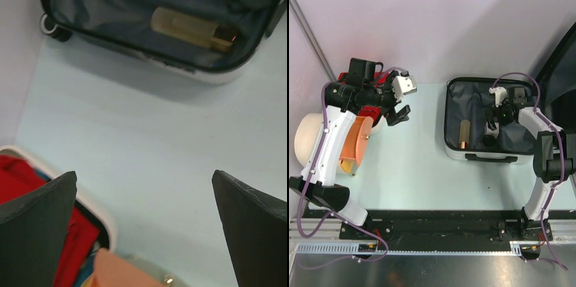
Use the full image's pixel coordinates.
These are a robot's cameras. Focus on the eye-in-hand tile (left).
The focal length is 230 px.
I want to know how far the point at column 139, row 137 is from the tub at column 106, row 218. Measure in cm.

17.6 cm

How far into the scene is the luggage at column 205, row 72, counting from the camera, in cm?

35.1 cm

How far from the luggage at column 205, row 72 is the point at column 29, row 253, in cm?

33.1 cm

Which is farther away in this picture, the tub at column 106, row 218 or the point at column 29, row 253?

The tub at column 106, row 218

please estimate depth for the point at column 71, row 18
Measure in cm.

48.1 cm

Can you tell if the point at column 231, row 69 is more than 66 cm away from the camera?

No

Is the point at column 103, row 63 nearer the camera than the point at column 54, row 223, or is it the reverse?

The point at column 54, row 223

